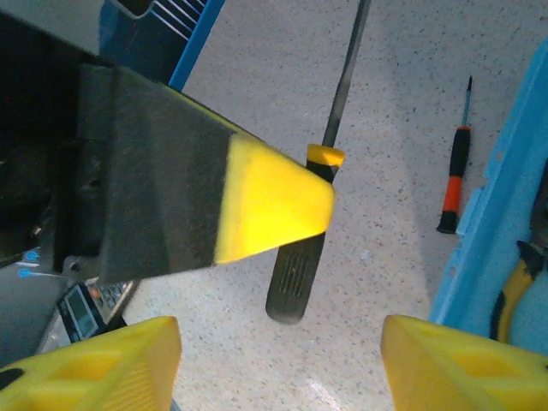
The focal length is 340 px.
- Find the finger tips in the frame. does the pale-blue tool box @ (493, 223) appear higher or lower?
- Higher.
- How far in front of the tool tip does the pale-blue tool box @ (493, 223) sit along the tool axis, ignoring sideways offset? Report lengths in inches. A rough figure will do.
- About 6 in.
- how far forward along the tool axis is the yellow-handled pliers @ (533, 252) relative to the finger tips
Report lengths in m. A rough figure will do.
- About 0.13 m.
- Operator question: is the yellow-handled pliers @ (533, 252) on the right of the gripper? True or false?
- True.
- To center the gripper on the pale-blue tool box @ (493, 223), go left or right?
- Right.
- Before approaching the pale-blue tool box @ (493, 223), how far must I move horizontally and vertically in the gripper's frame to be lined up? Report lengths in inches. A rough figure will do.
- Right: 6 in, then down: 2 in.
